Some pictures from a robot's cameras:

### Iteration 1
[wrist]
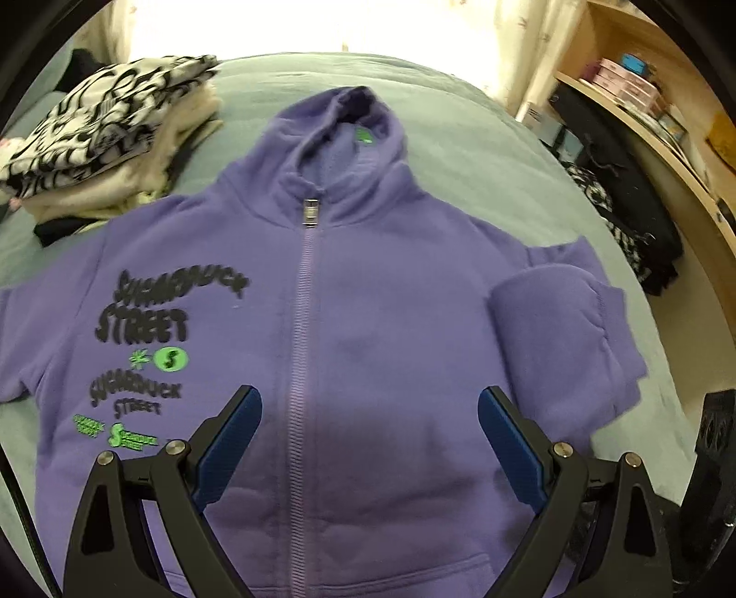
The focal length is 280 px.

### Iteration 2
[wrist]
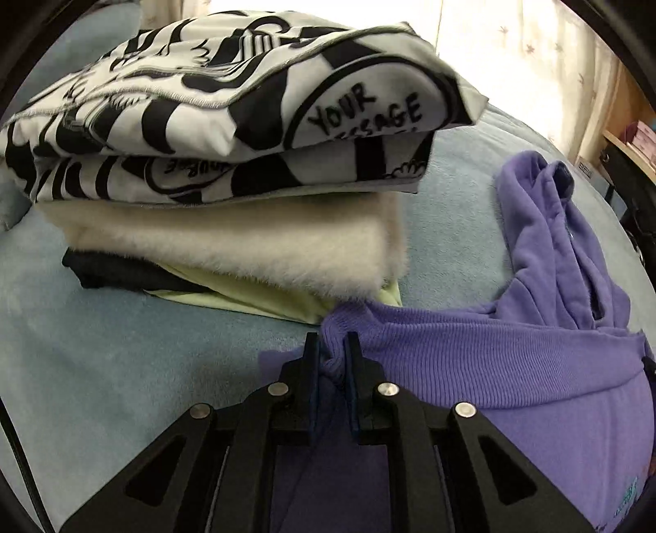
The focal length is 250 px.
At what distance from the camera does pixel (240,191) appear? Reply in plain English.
Approximately 89 millimetres.
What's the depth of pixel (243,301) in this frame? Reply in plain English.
142 millimetres from the camera.
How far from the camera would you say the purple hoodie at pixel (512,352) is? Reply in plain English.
It's 114 millimetres away.
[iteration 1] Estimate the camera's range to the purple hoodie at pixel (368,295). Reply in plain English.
I'd say 223 millimetres.
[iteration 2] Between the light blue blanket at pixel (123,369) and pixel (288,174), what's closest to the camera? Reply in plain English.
Pixel (288,174) is in front.
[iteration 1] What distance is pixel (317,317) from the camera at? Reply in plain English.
Around 204 millimetres.
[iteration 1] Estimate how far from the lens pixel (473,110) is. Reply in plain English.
Roughly 559 millimetres.
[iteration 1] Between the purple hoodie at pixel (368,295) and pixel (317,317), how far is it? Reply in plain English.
Roughly 45 millimetres in a straight line.
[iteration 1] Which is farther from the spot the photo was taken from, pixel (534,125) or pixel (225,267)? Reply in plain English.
pixel (534,125)
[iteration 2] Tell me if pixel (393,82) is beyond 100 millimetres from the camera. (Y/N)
N
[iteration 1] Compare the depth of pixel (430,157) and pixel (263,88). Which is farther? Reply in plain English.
Pixel (263,88), by depth.
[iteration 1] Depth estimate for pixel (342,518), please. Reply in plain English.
That's 134 millimetres.
